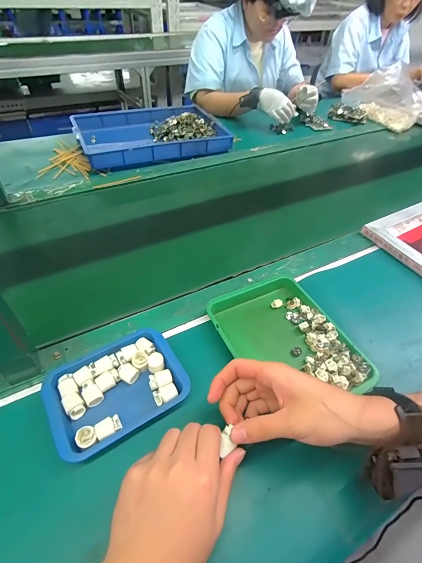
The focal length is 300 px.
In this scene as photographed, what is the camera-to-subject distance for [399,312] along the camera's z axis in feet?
1.627

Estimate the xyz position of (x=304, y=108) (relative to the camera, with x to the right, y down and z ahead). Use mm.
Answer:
(315, -586, 1012)

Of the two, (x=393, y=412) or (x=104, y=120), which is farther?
(x=104, y=120)

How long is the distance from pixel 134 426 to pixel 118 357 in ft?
0.295

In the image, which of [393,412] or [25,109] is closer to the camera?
[393,412]

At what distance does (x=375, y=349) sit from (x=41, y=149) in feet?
2.888

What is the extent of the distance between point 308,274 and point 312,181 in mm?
827

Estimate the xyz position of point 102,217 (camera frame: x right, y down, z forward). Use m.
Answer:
(-0.224, -0.132, 0.615)

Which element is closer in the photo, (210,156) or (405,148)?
(210,156)

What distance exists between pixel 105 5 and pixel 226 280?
1687mm

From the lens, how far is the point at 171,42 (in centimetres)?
165.1

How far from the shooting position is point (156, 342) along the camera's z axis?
415 mm

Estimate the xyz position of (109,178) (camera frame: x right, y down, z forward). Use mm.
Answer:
(-248, -251, 732)

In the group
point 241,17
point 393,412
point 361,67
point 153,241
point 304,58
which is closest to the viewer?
point 393,412

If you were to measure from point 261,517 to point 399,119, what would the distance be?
49.22 inches

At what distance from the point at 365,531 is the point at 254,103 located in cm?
103.4

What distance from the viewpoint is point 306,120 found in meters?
1.048

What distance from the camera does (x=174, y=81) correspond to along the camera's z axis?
5.890 feet

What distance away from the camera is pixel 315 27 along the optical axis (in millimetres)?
1983

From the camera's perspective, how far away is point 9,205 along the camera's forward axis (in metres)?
0.621

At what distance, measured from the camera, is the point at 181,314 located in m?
0.476

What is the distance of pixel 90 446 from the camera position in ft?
1.066

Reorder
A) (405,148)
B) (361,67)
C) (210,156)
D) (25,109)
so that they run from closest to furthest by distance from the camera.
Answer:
1. (210,156)
2. (405,148)
3. (361,67)
4. (25,109)
